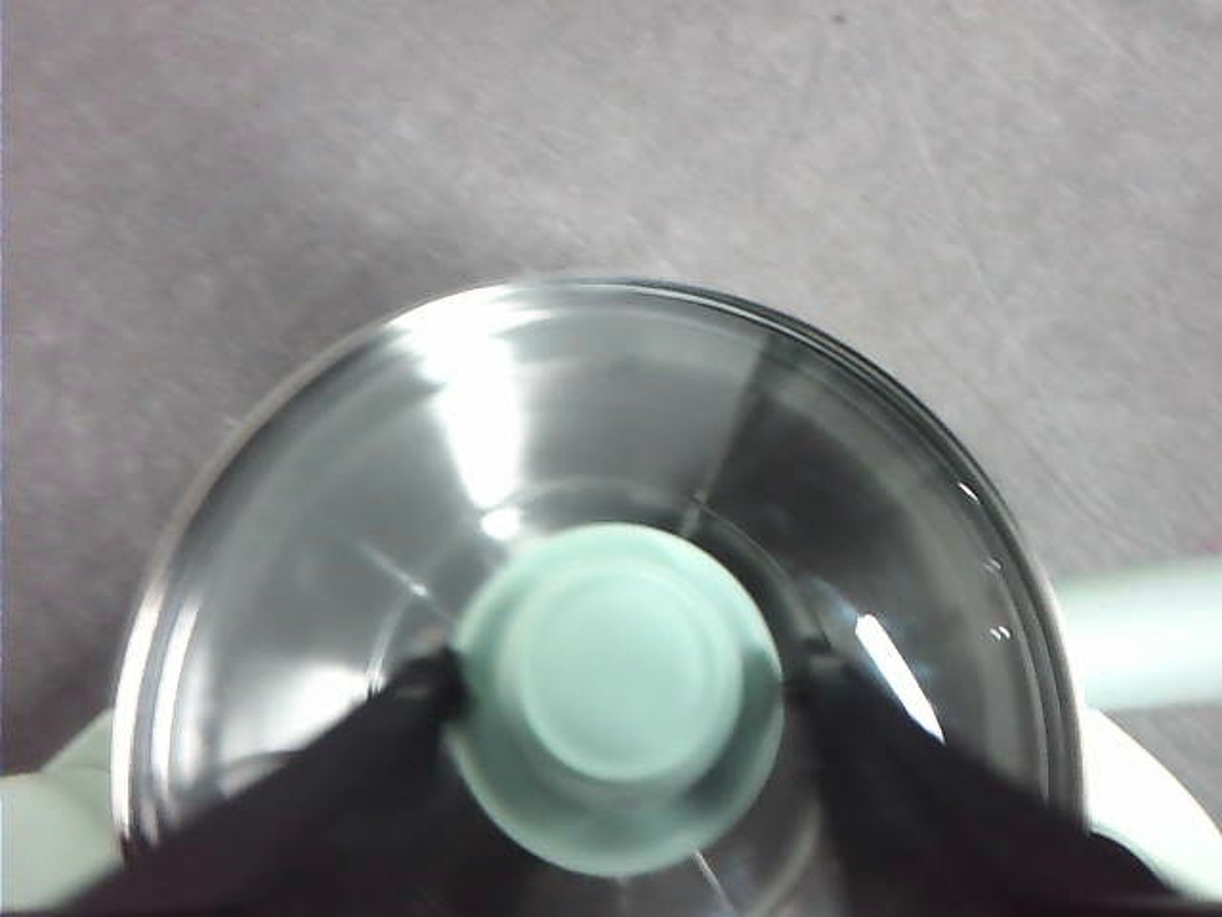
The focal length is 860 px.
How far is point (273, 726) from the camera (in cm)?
15.7
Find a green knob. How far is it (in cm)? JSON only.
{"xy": [623, 700], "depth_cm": 11.4}
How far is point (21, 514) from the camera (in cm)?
29.7
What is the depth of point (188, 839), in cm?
7.6
